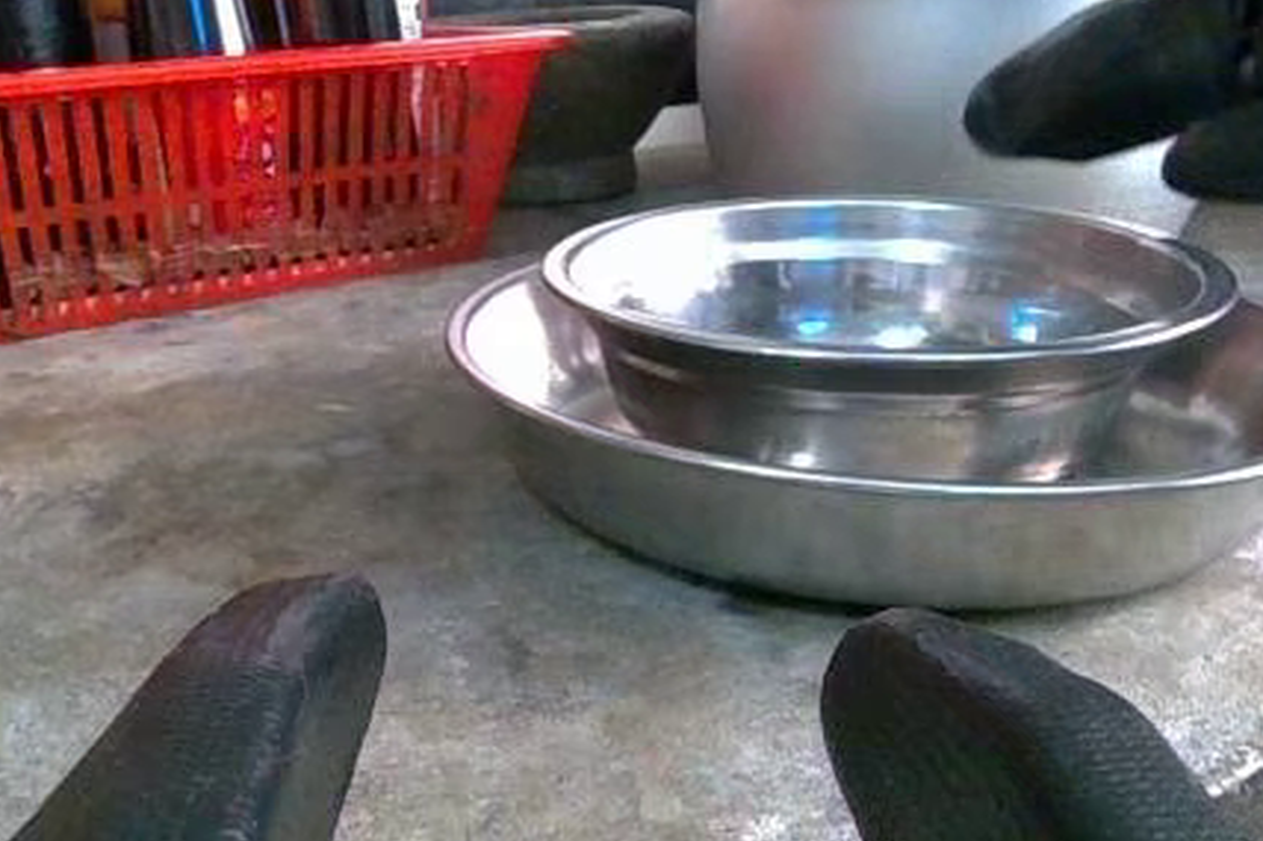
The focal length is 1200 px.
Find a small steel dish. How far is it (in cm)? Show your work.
Pixel: (1010, 376)
Opposite edges: (603, 340), (1178, 340)
Span in the image = 1178 - 603 = 575 px
Physical span ≈ 11.1 cm
Distance = focal length × physical span / span in the image = 1200 × 11.1 / 575 = 23.2 cm
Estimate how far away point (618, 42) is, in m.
0.558
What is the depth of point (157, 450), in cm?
30.7
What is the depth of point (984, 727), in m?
0.079
